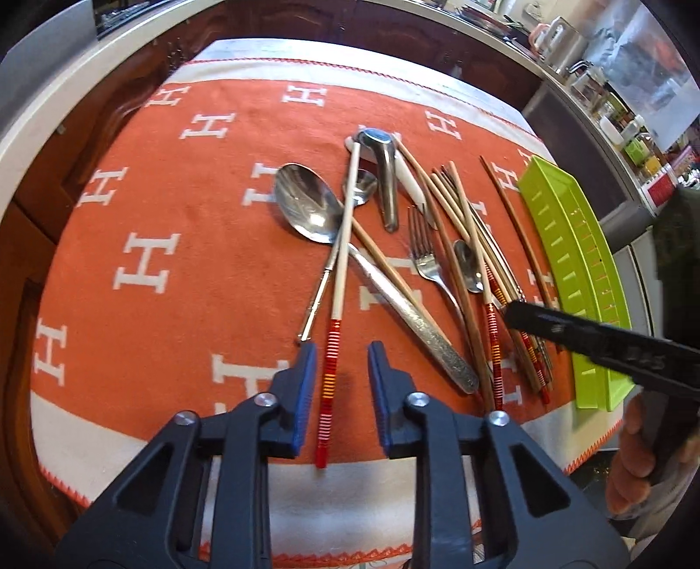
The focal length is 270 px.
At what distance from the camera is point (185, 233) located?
164 mm

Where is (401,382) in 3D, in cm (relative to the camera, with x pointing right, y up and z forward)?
(2.1, -3.9, 9.0)

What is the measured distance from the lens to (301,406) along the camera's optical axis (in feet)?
0.263

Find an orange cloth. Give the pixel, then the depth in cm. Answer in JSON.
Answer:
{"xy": [183, 280], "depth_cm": 15.2}

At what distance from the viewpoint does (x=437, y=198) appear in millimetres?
226

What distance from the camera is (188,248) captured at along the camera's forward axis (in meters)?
0.161

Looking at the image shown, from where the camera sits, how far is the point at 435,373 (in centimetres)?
16.3

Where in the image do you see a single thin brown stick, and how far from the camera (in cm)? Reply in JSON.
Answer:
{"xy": [517, 227], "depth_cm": 23.9}

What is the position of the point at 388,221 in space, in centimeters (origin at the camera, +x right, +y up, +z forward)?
(3.4, 4.1, 19.9)

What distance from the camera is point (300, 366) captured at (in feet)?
0.324

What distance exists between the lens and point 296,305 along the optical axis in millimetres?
163

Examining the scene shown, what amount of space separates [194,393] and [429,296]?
0.167 meters

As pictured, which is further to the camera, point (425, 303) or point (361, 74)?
point (361, 74)

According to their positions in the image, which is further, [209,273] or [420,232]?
[420,232]

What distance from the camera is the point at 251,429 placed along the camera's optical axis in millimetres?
63

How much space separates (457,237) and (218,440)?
21.8 centimetres

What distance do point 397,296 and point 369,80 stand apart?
311mm

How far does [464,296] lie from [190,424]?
0.591 feet

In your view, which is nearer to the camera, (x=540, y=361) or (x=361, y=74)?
(x=540, y=361)
